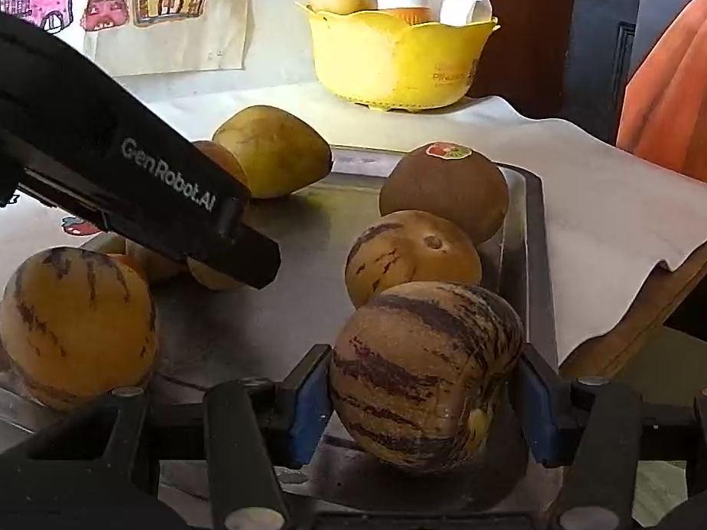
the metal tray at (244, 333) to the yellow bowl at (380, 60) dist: 367 millimeters
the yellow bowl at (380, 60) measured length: 164 millimeters
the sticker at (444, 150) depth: 271 millimeters
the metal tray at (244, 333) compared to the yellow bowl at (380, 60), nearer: the metal tray
